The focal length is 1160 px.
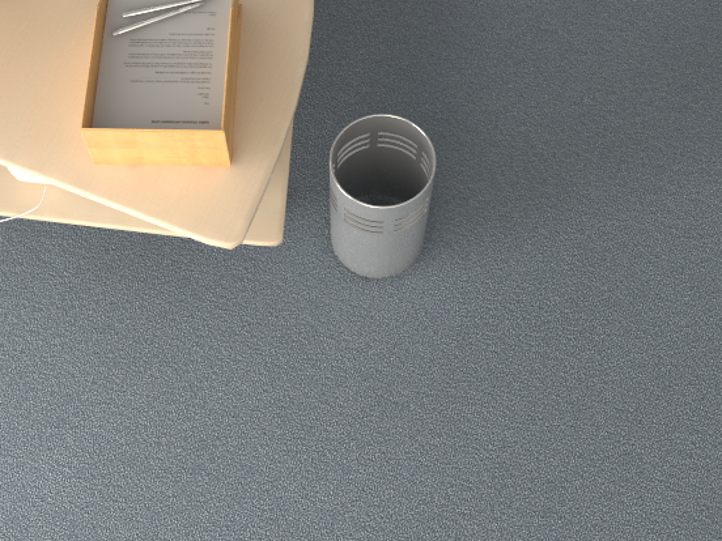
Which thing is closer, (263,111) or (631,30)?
(263,111)

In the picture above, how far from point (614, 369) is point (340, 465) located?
611 millimetres

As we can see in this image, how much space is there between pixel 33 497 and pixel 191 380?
1.33 ft

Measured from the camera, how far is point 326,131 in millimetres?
2711

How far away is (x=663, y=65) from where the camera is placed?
9.15 feet

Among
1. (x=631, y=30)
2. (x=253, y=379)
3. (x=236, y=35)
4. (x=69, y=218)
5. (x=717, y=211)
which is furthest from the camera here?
(x=631, y=30)

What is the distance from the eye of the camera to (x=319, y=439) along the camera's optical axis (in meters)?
2.44

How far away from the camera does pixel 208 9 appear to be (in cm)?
188

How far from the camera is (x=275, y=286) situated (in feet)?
8.41

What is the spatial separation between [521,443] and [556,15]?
1.06 meters

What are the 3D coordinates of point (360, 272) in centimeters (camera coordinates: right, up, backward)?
(0, 0, -257)

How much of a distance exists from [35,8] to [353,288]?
953 mm

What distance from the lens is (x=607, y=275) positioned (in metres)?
2.59

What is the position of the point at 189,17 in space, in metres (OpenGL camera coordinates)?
(-0.28, 0.42, -1.88)

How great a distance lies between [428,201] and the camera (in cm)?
235

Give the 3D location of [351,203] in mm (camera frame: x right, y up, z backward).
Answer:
(-20, 131, -2262)

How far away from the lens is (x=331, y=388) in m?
2.48

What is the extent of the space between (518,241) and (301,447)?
2.19ft

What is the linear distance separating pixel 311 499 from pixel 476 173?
83 cm

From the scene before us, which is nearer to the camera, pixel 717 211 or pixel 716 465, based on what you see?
pixel 716 465

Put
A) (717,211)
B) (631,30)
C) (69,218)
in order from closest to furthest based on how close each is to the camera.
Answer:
(69,218) < (717,211) < (631,30)

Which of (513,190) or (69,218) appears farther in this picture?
(513,190)

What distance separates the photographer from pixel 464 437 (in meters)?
2.45
